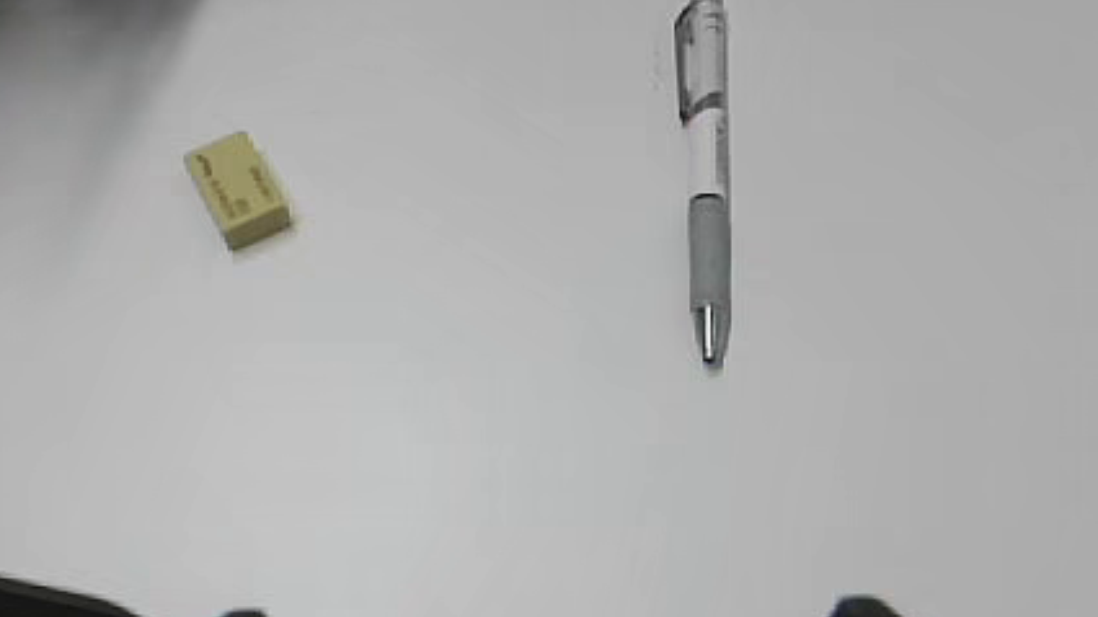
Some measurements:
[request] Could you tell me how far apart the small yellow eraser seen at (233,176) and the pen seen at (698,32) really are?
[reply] Around 15.5 centimetres
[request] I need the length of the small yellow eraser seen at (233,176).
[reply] Around 3.4 centimetres
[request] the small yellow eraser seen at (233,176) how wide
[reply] Around 2.1 centimetres
